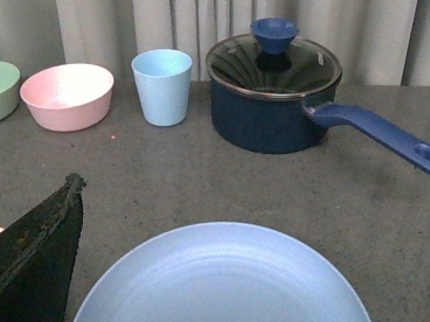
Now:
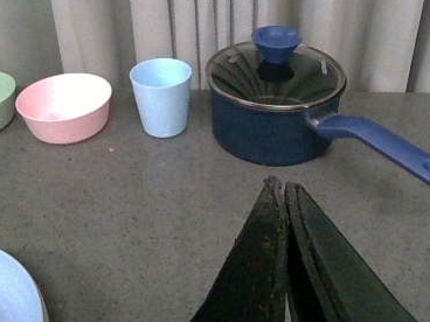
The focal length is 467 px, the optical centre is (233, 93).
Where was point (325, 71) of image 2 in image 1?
[321, 62]
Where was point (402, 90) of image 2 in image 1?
[397, 83]
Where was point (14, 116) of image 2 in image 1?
[18, 104]
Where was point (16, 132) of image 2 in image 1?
[21, 120]
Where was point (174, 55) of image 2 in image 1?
[175, 46]
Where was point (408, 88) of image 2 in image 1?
[403, 81]
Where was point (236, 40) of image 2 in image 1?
[235, 32]
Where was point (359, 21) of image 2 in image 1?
[355, 16]
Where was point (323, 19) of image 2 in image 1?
[320, 13]
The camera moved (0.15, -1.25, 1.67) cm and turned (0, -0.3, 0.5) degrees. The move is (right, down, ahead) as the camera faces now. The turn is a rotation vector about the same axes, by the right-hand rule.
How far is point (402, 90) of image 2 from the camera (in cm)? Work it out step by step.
In image 1: (397, 83)
Lens distortion: small
Without the rotation = (397, 83) rotated by (0, 0.3, -0.5) degrees = (400, 82)
Shift in y = 82 - 90 = -8 px, too small to triangulate
Estimated depth ≈ 73.3 cm
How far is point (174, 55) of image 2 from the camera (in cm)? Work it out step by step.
In image 1: (175, 46)
Lens distortion: small
Without the rotation = (175, 46) rotated by (0, 0.3, -0.5) degrees = (177, 47)
Shift in y = 47 - 55 = -8 px, too small to triangulate
Estimated depth ≈ 68.7 cm
